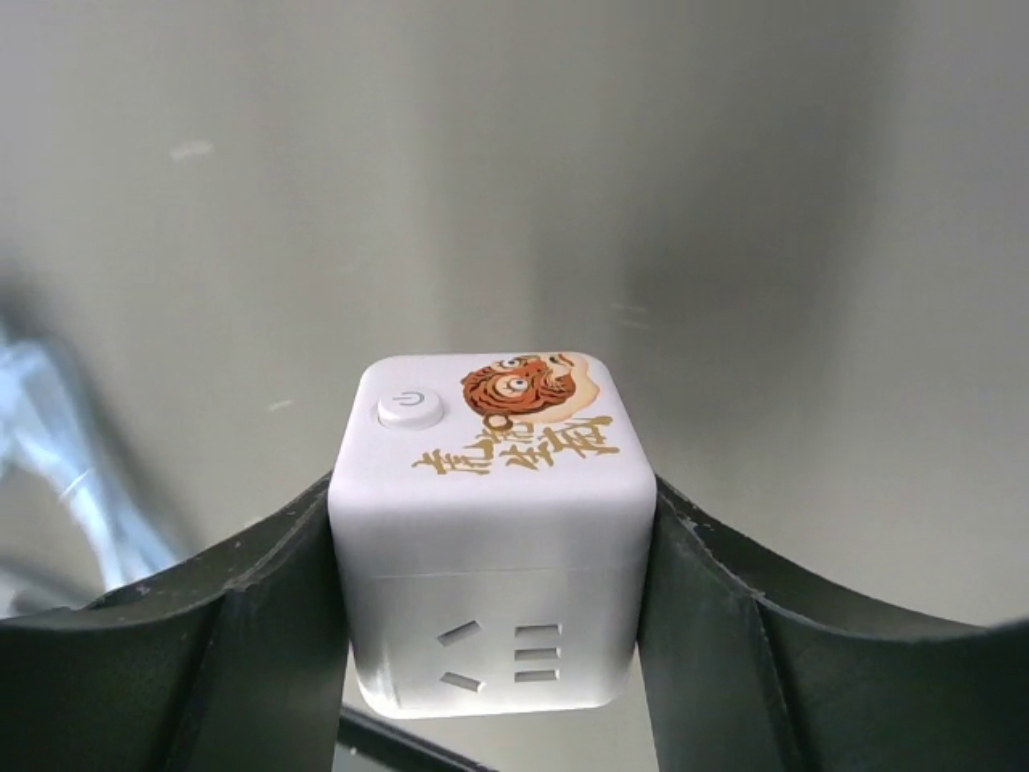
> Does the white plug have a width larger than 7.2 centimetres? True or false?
false
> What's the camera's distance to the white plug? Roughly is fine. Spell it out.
ten centimetres
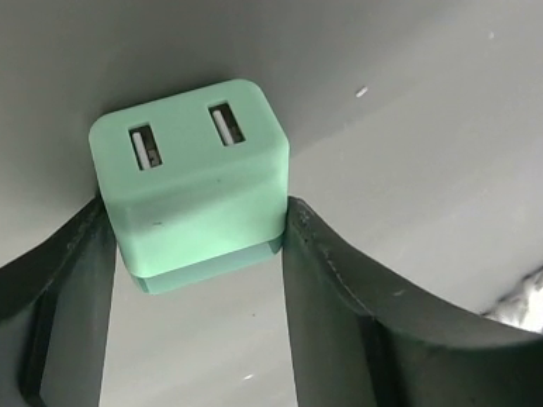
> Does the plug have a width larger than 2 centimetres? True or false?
true
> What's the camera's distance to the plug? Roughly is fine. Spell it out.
eleven centimetres
